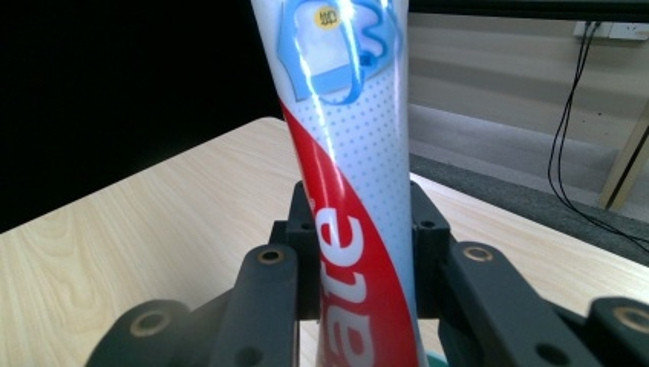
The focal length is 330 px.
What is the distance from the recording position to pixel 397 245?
7.2 cm

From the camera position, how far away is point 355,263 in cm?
7.1

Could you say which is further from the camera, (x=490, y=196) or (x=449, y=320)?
(x=490, y=196)

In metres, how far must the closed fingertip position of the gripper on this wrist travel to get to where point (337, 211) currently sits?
0.043

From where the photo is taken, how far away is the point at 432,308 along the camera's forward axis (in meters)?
0.081

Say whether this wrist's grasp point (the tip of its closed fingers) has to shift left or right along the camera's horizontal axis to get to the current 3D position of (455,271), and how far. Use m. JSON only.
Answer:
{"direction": "right", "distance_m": 0.019}

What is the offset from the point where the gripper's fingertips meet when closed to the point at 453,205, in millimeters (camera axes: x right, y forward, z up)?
(132, 247, -18)

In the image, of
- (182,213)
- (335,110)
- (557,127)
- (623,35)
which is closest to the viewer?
(335,110)

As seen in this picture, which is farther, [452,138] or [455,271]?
[452,138]

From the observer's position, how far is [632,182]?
1157 millimetres

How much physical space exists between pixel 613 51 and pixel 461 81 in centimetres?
47.7

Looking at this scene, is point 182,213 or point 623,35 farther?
point 623,35

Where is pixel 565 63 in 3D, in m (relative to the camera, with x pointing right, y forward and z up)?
(0.790, 1.079, 0.392)

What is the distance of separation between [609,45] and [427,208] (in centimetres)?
128.7

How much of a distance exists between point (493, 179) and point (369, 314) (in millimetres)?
1623

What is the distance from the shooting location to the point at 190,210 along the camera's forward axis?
40.5cm

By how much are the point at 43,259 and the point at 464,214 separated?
45.7 cm

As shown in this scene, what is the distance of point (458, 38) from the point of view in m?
1.274

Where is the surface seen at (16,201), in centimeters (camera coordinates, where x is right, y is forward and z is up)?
(-57.7, 61.9, -3.4)

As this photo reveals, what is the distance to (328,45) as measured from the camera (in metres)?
0.062

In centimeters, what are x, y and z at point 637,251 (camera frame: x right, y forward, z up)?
(105.2, 111.0, -23.0)

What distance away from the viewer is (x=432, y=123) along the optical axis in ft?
5.285

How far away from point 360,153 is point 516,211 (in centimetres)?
147.2

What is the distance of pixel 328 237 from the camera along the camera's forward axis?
72 millimetres

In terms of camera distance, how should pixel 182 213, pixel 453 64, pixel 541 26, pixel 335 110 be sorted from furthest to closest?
1. pixel 453 64
2. pixel 541 26
3. pixel 182 213
4. pixel 335 110

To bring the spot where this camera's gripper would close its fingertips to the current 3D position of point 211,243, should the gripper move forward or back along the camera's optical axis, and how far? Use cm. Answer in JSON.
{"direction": "forward", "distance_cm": 24.0}
